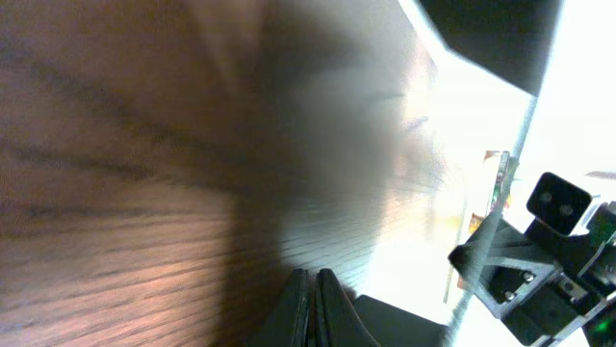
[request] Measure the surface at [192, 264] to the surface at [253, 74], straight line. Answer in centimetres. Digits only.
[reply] 7.8
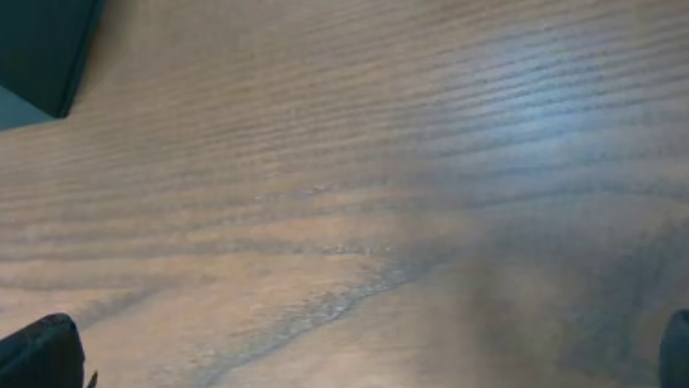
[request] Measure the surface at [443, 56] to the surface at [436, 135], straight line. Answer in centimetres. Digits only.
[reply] 3.4
